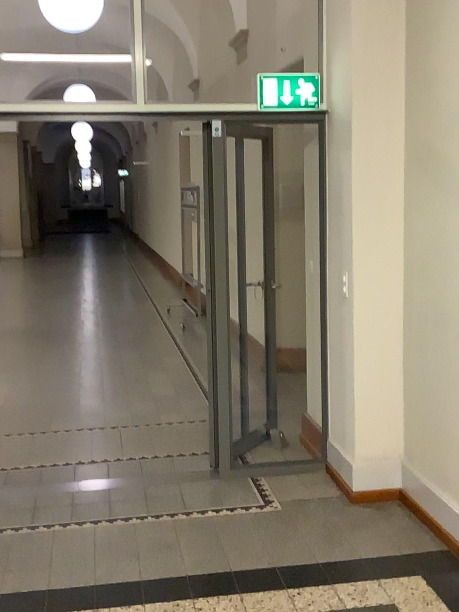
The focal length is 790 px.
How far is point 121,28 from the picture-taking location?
14.4 ft

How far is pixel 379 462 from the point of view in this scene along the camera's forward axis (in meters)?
4.40

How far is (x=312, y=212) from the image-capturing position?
4.63 metres

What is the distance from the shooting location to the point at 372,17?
4020 millimetres

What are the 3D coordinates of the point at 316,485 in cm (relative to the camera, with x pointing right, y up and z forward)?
(49, -102, 463)

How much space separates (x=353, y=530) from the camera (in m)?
4.02

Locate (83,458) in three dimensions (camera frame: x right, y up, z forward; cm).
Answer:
(-91, -95, 502)

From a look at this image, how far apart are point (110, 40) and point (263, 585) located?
2.97 meters

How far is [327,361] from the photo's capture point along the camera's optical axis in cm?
448

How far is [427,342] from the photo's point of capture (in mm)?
4048

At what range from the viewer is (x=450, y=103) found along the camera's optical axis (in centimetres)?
363

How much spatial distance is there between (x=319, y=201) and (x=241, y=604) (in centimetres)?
221

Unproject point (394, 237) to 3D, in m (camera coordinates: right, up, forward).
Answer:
(0.89, 0.37, 4.28)

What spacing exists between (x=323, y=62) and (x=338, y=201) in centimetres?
79

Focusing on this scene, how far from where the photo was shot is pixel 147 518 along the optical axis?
420 centimetres
